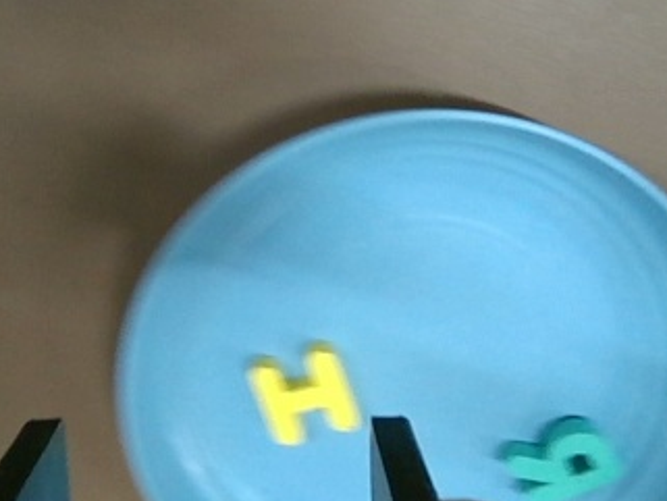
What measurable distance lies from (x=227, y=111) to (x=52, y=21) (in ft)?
0.202

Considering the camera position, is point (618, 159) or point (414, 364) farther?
point (414, 364)

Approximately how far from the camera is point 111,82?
0.247m

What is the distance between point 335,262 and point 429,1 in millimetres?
89

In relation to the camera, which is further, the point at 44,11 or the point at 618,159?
the point at 618,159

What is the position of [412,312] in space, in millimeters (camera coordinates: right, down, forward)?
(26, 20, 277)

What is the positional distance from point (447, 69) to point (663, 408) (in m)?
0.137

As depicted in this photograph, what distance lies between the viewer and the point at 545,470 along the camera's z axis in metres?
0.292

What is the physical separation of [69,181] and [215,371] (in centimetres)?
8.2

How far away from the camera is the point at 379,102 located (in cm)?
25.2

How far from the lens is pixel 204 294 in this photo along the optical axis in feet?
0.880

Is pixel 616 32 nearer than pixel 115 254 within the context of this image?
Yes

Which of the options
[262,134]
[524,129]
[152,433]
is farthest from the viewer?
[152,433]

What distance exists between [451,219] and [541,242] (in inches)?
1.18

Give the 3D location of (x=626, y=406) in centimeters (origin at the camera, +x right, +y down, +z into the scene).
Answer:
(9.9, 5.2, 28.9)

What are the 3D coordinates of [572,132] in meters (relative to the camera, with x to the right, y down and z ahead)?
(0.075, -0.038, 0.256)

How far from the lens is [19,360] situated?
285 mm

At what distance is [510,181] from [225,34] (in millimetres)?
101

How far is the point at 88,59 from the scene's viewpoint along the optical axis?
0.802ft

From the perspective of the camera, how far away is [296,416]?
0.930ft

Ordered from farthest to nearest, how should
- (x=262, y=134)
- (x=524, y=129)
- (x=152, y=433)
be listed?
(x=152, y=433)
(x=262, y=134)
(x=524, y=129)

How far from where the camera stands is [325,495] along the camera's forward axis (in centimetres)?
30.1

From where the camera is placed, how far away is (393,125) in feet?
0.768
